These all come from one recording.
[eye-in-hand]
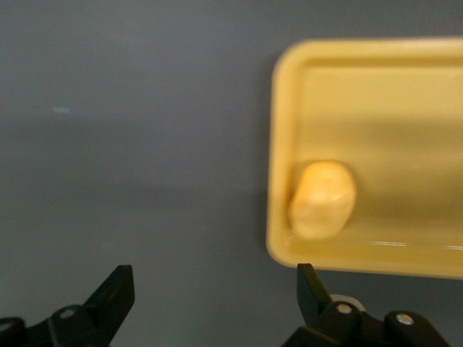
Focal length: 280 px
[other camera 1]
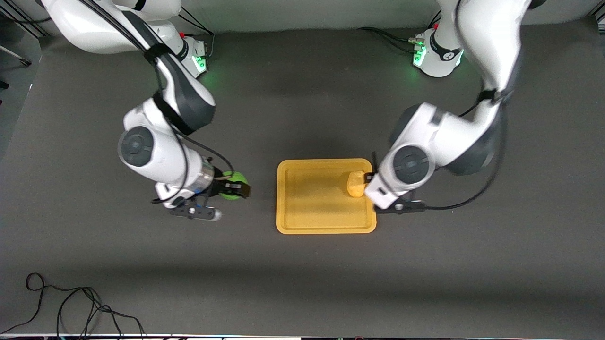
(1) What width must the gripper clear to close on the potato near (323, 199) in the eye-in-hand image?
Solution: I'd estimate 2.5 inches.
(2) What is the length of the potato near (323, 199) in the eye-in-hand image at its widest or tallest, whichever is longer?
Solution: Somewhere around 3.8 inches.
